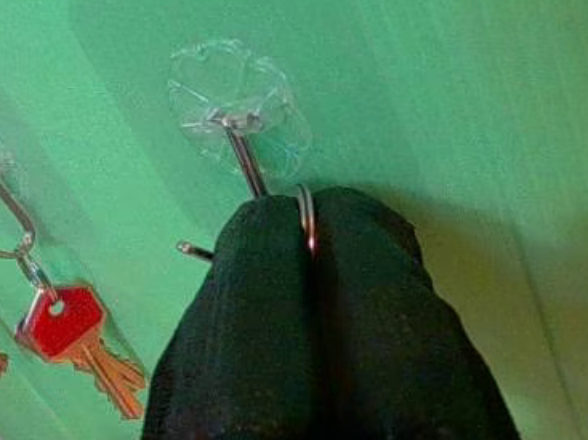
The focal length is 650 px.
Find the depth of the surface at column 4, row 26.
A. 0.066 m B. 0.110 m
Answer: B. 0.110 m
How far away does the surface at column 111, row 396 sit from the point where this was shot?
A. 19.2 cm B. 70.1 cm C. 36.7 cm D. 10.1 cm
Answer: A. 19.2 cm
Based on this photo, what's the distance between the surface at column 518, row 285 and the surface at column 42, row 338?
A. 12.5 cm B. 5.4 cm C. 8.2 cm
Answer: A. 12.5 cm
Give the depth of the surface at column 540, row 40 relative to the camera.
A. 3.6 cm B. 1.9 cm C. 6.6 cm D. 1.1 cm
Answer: C. 6.6 cm
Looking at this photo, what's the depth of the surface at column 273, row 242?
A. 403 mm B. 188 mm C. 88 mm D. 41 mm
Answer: C. 88 mm
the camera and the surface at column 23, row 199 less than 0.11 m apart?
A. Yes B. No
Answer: B. No
